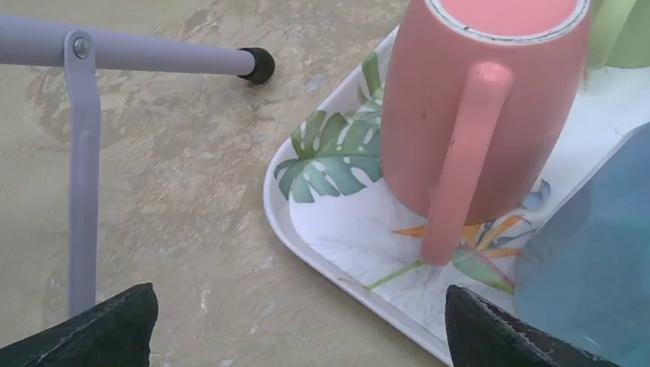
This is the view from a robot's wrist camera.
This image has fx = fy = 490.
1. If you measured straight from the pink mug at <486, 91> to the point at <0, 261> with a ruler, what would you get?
9.6 inches
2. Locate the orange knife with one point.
not found
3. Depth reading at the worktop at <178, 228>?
9.9 inches
